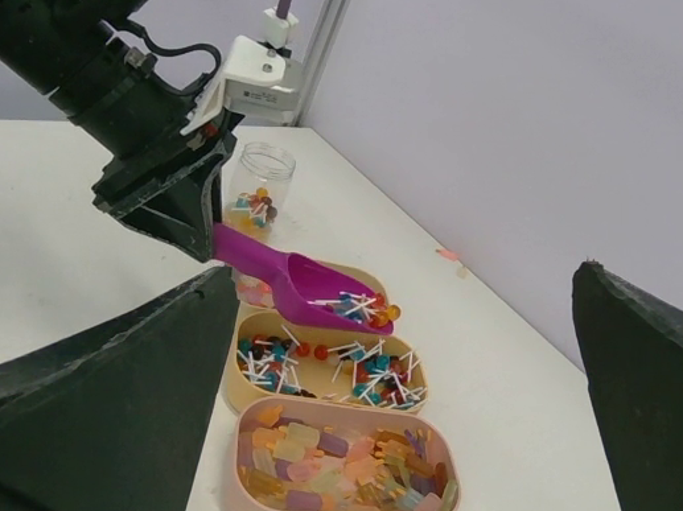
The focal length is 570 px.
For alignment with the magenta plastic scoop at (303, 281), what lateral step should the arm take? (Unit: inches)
3.4 left
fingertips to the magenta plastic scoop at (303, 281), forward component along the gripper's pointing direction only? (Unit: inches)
7.1
